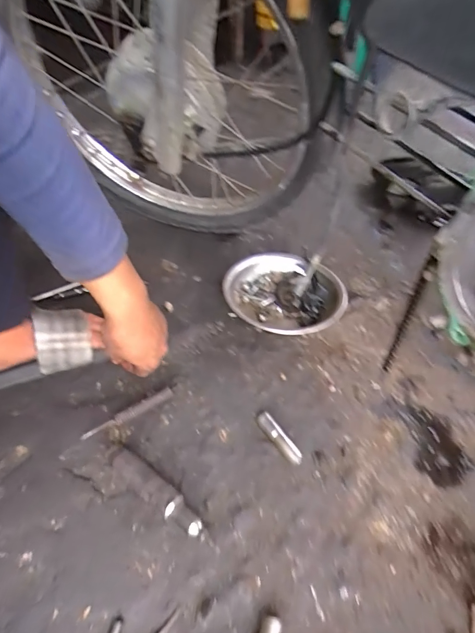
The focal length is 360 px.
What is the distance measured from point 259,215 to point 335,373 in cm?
37.6

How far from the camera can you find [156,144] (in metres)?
0.580

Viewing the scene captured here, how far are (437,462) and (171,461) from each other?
0.352 meters

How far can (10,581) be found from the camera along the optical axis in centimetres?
38.9

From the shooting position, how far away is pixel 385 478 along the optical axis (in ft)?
1.433

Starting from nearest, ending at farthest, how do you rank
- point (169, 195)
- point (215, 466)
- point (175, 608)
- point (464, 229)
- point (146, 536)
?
point (464, 229) < point (175, 608) < point (146, 536) < point (215, 466) < point (169, 195)

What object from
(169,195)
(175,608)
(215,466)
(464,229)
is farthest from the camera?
(169,195)

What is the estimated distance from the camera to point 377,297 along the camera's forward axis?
656 millimetres

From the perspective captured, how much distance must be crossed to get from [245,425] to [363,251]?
490 millimetres

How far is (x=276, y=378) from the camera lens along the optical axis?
1.816 ft

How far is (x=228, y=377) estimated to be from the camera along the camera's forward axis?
554 mm

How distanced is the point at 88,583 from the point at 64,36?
27.53 inches

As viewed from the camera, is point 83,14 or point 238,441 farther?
point 83,14

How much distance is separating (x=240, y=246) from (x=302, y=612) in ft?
2.088

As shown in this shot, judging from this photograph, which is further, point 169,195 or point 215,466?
point 169,195

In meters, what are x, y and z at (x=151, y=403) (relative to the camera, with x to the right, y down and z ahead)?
(-0.121, 0.128, 0.521)

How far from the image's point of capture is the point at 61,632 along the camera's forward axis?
0.349 m

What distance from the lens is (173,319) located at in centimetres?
66.5

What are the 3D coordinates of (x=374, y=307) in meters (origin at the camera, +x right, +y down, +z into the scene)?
(0.248, -0.012, 0.641)

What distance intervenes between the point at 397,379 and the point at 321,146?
375 millimetres

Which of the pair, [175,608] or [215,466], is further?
[215,466]

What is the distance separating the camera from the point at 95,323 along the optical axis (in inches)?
23.91

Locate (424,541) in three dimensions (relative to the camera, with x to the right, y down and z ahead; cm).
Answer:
(21.6, 26.0, 37.8)
